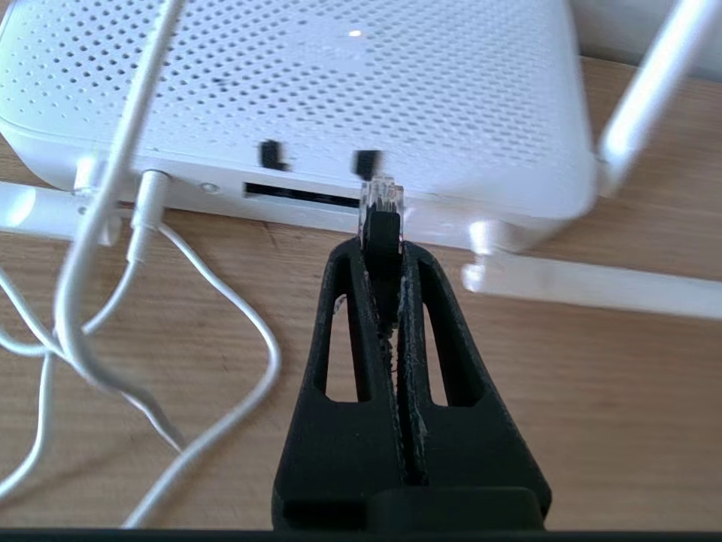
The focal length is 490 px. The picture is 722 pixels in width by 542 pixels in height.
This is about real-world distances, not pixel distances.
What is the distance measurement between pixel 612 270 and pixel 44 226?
0.186m

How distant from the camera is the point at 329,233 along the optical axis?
0.182 metres

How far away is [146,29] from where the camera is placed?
0.155 meters

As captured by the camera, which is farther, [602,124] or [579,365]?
[602,124]

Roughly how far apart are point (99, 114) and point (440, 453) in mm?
134

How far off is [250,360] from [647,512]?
14.6 cm

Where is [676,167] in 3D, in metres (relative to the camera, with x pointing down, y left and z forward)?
(-0.048, -0.147, 0.236)

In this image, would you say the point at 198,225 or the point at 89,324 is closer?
the point at 89,324

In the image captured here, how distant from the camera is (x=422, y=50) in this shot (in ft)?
0.575

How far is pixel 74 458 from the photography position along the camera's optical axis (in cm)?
13.8

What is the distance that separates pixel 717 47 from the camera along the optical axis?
0.810ft

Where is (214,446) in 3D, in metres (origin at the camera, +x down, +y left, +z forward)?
(0.054, 0.046, 0.148)

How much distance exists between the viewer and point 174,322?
158 millimetres

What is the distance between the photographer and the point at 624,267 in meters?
0.208

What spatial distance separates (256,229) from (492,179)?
0.084 meters

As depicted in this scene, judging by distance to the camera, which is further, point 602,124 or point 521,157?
point 602,124

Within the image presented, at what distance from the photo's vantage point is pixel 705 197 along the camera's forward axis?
0.233m

